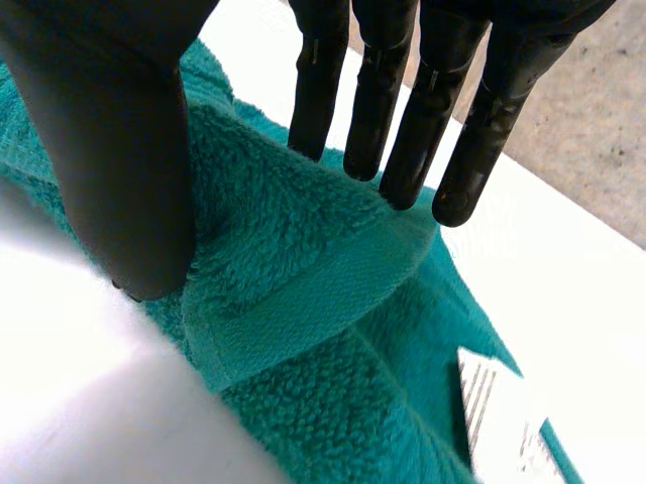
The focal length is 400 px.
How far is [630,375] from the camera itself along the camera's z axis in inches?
8.36

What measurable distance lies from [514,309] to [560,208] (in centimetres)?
30.8

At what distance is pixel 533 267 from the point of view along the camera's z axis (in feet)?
0.89

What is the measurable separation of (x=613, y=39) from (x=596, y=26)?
0.03 metres

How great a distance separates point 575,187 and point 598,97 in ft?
0.37

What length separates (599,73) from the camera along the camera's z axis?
0.49 m

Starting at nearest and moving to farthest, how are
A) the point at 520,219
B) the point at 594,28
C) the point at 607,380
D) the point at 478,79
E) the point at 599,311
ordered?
the point at 607,380, the point at 599,311, the point at 520,219, the point at 594,28, the point at 478,79

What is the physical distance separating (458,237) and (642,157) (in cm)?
38.1

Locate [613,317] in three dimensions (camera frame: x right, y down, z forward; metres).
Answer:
(0.198, 0.053, 0.265)

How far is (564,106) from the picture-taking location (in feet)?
1.69

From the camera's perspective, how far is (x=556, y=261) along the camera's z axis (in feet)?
0.99

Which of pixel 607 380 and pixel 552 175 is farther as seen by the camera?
pixel 552 175

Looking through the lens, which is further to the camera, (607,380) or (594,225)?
(594,225)

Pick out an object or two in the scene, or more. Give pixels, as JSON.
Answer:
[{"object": "small white label", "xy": [505, 425]}]

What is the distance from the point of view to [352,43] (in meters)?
0.70

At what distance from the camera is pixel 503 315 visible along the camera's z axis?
0.20 meters

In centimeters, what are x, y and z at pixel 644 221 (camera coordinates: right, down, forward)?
(39.7, -2.1, 48.1)

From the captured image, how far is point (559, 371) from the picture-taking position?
0.611ft
